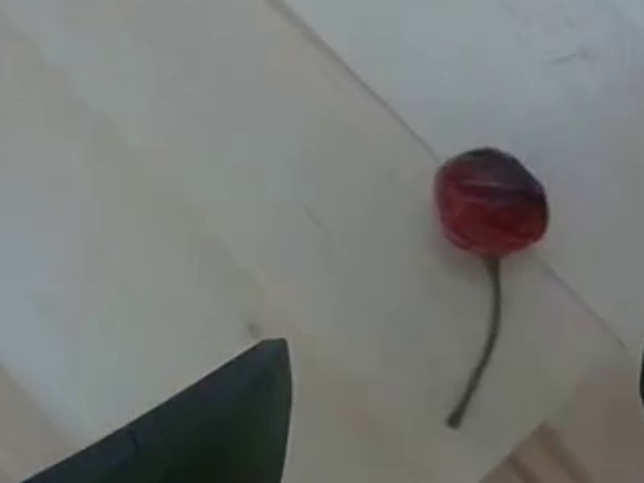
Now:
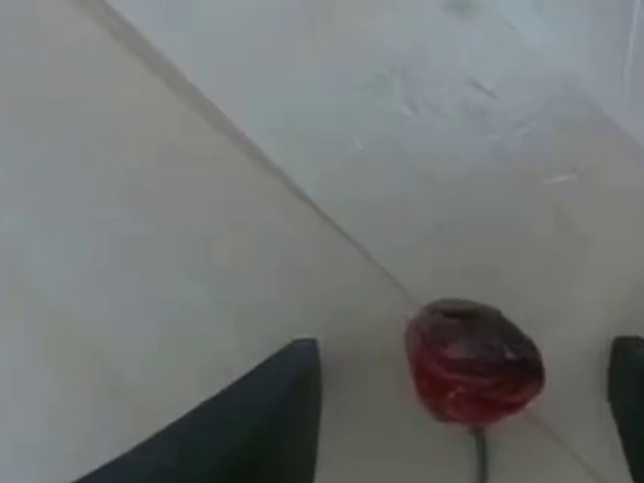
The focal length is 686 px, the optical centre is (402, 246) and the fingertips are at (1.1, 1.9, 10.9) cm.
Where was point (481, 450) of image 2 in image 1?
[495, 280]
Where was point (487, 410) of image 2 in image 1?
[501, 238]
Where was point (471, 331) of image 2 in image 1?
[490, 166]
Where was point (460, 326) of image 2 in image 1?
[481, 163]
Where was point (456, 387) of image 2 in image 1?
[475, 212]
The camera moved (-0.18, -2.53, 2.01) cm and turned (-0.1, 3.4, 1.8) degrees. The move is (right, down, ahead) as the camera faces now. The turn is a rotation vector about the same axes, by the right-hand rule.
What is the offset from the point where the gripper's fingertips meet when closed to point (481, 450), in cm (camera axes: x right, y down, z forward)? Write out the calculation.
Same point in image 1: (495, 280)
Lens distortion: small
Without the rotation = (495, 280) rotated by (0.1, -3.4, -1.8) degrees = (455, 276)
Parallax in y = 276 − 450 = -174 px
Pixels from centre = 276 − 246 = 30 px
Depth = (focal length × move down − pixels from centre × move ahead) ÷ parallax = (686 × (-2.53) − 30 × 2.01) ÷ (-174) = (-1735.58 − 60.3) ÷ (-174) = -1795.88 ÷ (-174) = 10.3 cm
Right of the camera = (x − centre x) × depth ÷ focal length = (481 − 402) × 10.3 ÷ 686 = 1.2 cm
Down from the camera = (y − centre y) × depth ÷ focal length = (450 − 246) × 10.3 ÷ 686 = 3.1 cm
From the fingertips = (right, down, depth) − fingertips = (1.2, 3.1, 10.3) − (1.1, 1.9, 10.9) = (0.1, 1.2, -0.6) cm
Is that point where the fingertips would close? yes
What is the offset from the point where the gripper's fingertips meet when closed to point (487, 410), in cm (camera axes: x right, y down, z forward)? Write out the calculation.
Same point in image 1: (501, 238)
Lens distortion: small
Without the rotation = (501, 238) rotated by (0.1, -3.4, -1.8) degrees = (459, 234)
Parallax in y = 234 − 410 = -176 px
Pixels from centre = 234 − 246 = -12 px
Depth = (focal length × move down − pixels from centre × move ahead) ÷ parallax = (686 × (-2.53) − (-12) × 2.01) ÷ (-176) = (-1735.58 − (-24.12)) ÷ (-176) = -1711.46 ÷ (-176) = 9.7 cm
Right of the camera = (x − centre x) × depth ÷ focal length = (487 − 402) × 9.7 ÷ 686 = 1.2 cm
Down from the camera = (y − centre y) × depth ÷ focal length = (410 − 246) × 9.7 ÷ 686 = 2.3 cm
From the fingertips = (right, down, depth) − fingertips = (1.2, 2.3, 9.7) − (1.1, 1.9, 10.9) = (0.1, 0.4, -1.2) cm
Is that point where the fingertips would close? yes
